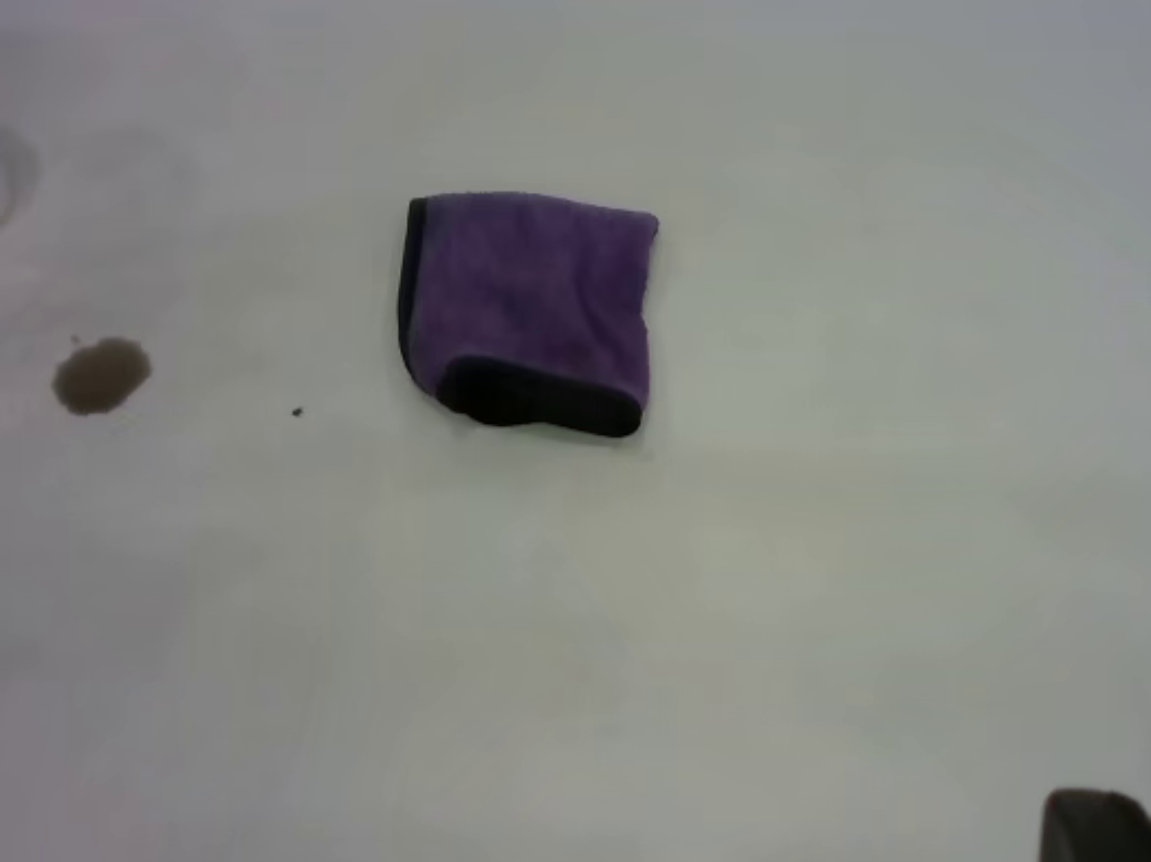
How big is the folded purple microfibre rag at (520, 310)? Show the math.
Actual span ≈ 10.7 cm
Endpoints: (400, 299), (643, 322)
Span in the image = √((643 - 400)² + (322 - 299)²) = 244 px
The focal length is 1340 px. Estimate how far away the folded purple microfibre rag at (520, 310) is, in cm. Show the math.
Distance from the camera = focal length × actual span / span in the image = 1340 × 10.7 / 244 = 58.8 cm
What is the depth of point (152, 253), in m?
0.610
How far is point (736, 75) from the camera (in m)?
0.668
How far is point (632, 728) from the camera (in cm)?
49.5
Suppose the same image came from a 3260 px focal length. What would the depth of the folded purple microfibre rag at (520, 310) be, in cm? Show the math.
Distance from the camera = focal length × actual span / span in the image = 3260 × 10.7 / 244 = 143.0 cm
